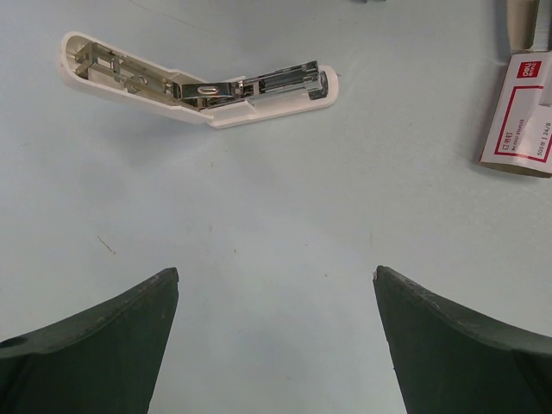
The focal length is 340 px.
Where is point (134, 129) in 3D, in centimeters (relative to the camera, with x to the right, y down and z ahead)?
(-12.7, -7.0, 29.6)

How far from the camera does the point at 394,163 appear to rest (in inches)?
9.06

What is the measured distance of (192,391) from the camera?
26.2 centimetres

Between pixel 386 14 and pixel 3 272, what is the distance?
412 mm

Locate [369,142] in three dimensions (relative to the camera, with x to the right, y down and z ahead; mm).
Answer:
(64, -47, 236)

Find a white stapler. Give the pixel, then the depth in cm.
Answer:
(199, 83), 23.9 cm

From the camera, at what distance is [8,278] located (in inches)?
12.86

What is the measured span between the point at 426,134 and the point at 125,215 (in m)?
0.248

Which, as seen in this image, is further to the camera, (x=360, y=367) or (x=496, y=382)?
(x=360, y=367)

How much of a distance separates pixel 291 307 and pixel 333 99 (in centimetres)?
15.2

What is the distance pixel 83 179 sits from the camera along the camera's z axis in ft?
1.013

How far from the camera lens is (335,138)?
243 mm

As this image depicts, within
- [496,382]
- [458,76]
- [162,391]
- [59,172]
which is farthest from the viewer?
[59,172]

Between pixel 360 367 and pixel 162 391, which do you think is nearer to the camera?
pixel 360 367

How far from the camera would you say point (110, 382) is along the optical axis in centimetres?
8.9

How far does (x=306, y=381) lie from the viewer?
0.237 m

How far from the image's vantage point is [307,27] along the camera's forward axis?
0.840 feet

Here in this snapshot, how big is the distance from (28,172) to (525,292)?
42.5cm
